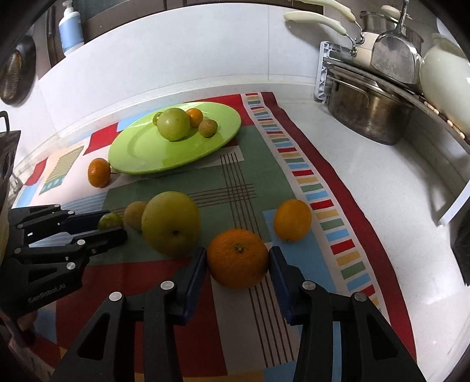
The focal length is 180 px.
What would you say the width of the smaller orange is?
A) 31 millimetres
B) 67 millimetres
A) 31 millimetres
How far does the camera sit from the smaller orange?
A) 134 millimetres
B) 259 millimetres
A) 134 millimetres
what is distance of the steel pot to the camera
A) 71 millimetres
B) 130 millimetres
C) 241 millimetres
C) 241 millimetres
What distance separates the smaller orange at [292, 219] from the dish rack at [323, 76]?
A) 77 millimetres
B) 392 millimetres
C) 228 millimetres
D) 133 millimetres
B) 392 millimetres
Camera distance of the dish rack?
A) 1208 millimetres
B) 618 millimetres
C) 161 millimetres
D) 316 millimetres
D) 316 millimetres
